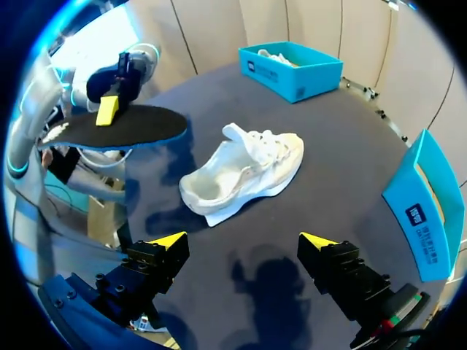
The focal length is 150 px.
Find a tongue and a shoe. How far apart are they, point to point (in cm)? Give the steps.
Tongue: pixel (253, 149), depth ≈ 21.6 cm
Shoe: pixel (271, 163), depth ≈ 26.4 cm
Difference in the image plane ≈ 3.8 cm
Depth difference = 26.4 - 21.6 = 4.8 cm
Distance = √(difference in the image plane² + depth difference²) = √(3.8² + 4.8²) = 6.1 cm
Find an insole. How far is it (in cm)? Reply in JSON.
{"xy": [141, 125], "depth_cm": 13.7}
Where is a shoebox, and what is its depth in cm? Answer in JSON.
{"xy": [317, 73], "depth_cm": 39.1}
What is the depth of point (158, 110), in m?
0.17
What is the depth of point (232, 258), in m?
0.28
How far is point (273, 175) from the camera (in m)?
0.30
